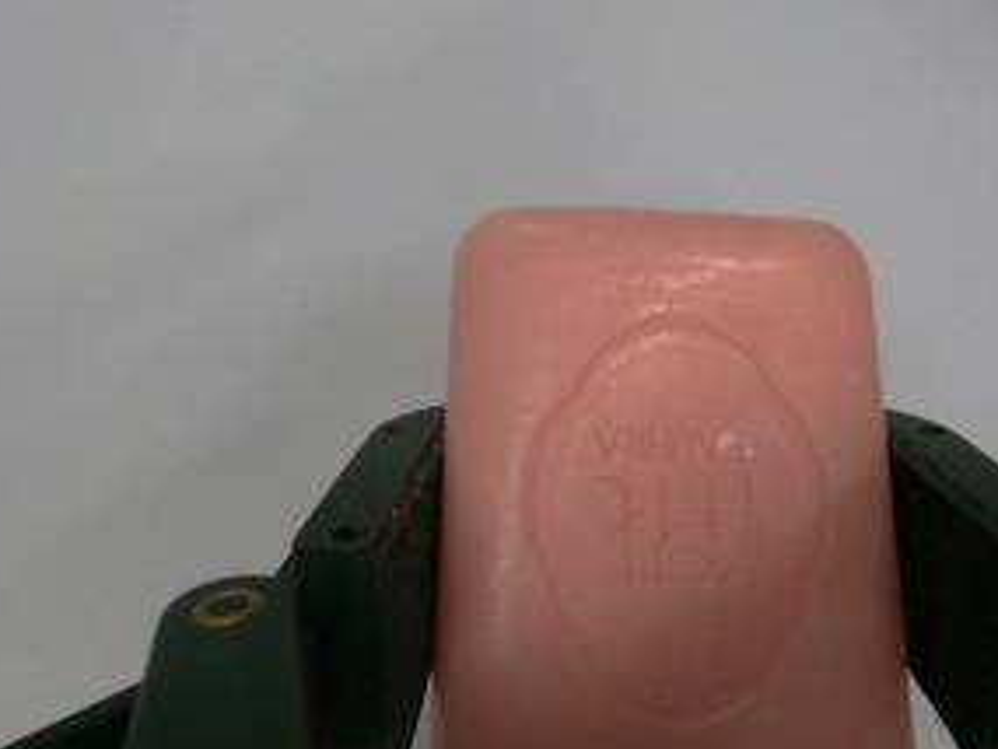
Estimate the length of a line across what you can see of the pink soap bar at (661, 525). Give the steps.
Real span ≈ 4.9 cm
Edge pixels: (446, 525), (891, 525)
Apparent span = 891 - 446 = 445 px
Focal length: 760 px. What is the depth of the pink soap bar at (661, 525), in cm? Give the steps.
Depth = focal length · real span / apparent span = 760 · 4.9 / 445 = 8.4 cm
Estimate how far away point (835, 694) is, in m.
0.077
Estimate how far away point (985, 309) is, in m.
0.160
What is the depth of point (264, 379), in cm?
14.8
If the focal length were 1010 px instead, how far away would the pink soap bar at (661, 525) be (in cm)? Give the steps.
Depth = focal length · real span / apparent span = 1010 · 4.9 / 445 = 11.1 cm
